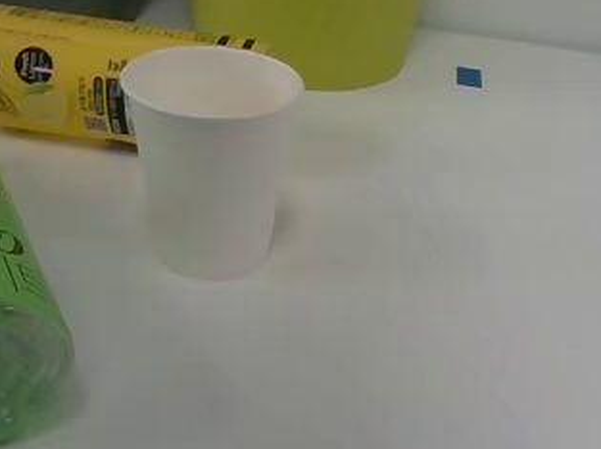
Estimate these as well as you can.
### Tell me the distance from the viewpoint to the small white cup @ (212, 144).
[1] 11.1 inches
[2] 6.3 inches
[1] 11.1 inches

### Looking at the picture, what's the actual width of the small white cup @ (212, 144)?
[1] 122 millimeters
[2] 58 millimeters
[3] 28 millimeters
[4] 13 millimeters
[2] 58 millimeters

